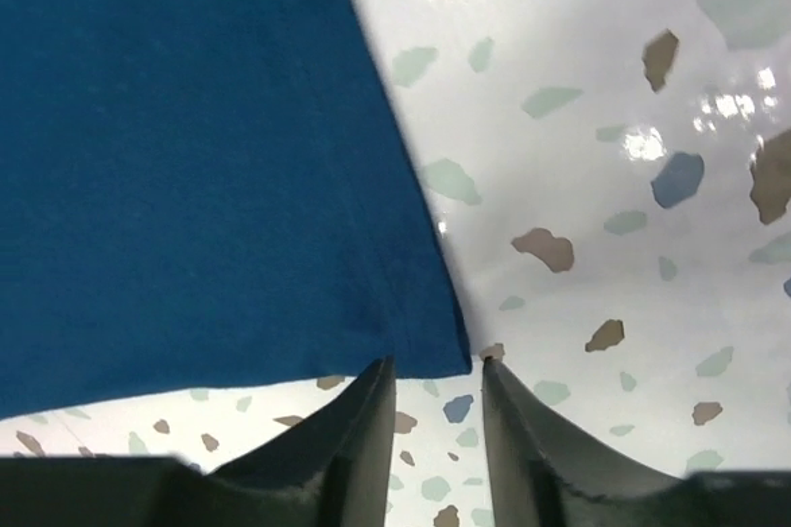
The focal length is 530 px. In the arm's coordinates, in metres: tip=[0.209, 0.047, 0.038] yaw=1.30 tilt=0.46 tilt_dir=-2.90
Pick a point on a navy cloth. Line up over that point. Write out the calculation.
Navy cloth: pixel (217, 224)
Spot straight below the gripper: (460, 316)
Error right in the image ~ -0.085 m
Error up in the image ~ 0.025 m
Image right, in the arm's axes = (cos(yaw), sin(yaw)) = (cos(1.30), sin(1.30)) = (0.267, 0.964)
Image up, in the arm's axes = (-sin(yaw), cos(yaw)) = (-0.964, 0.267)
Move = error right * image right + error up * image up = -0.085 * (0.267, 0.964) + 0.025 * (-0.964, 0.267) = (-0.047, -0.075) m
New position = tip + move = (0.209, 0.047) + (-0.047, -0.075) = (0.162, -0.028) m
Distance to move = sqrt((-0.047)**2 + (-0.075)**2) = 0.089 m
Lined up before the move (within 0.02 m)? 0.089 >= 0.02, so no
